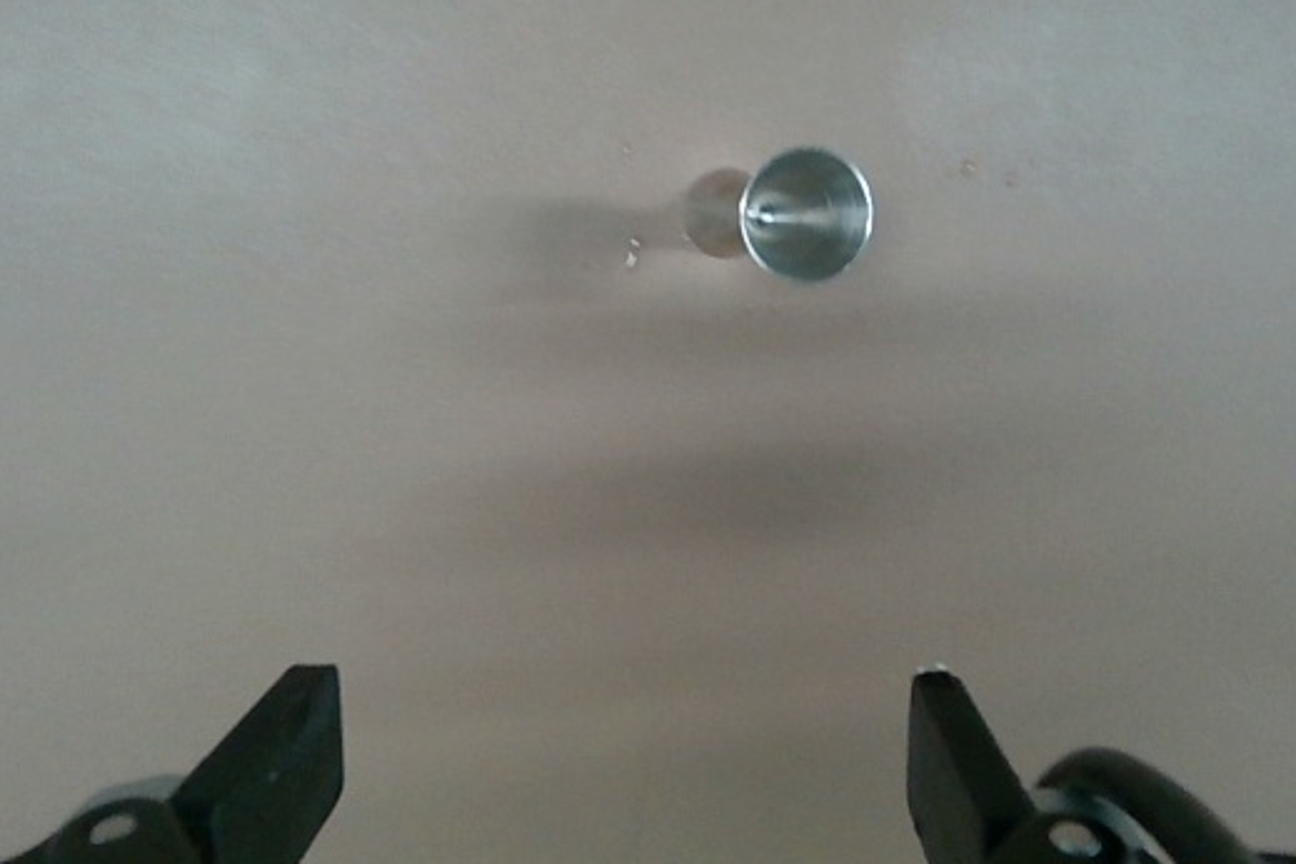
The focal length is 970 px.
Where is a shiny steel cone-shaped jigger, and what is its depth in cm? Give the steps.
Location: (797, 211)
Edges: (779, 156), (779, 275)
Span in the image = 275 - 156 = 119 px
True span ≈ 4.2 cm
Distance = focal length × true span / span in the image = 970 × 4.2 / 119 = 34.2 cm
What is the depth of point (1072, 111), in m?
0.479
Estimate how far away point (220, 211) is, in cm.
40.5
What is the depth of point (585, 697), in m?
0.475
